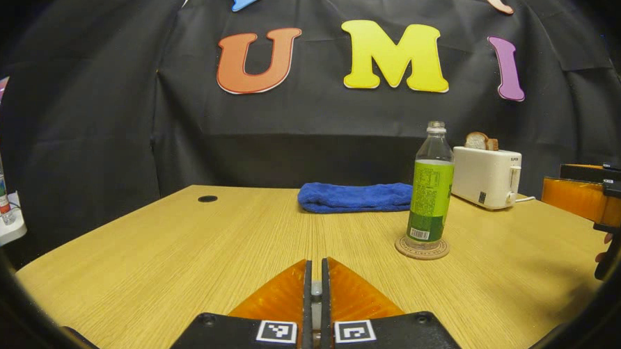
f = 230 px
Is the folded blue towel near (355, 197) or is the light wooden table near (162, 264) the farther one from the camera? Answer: The folded blue towel is the farther one.
